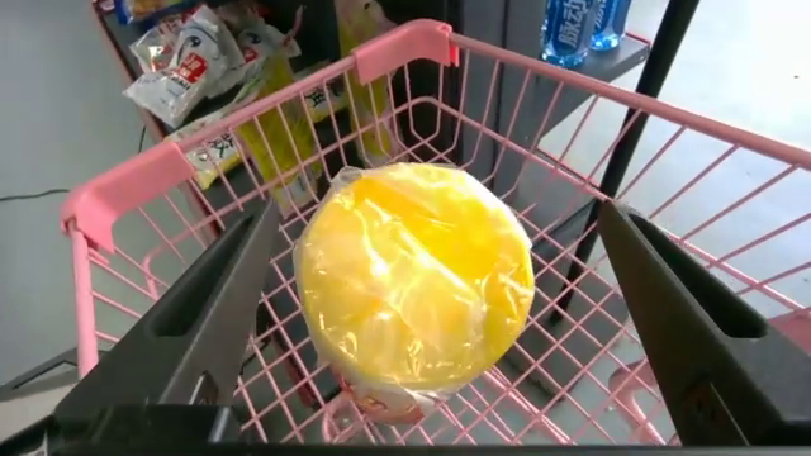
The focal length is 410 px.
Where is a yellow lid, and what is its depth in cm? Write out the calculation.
Pixel: (415, 266)
Edge pixels: (414, 164), (414, 388)
Apparent span = 388 − 164 = 224 px
True span ≈ 6.9 cm
Depth = focal length × true span ÷ apparent span = 410 × 6.9 ÷ 224 = 12.6 cm
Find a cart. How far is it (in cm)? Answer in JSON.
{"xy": [165, 369], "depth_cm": 6.8}
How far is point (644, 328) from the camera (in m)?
0.10
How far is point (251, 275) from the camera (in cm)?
10.1
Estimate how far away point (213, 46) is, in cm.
64.6
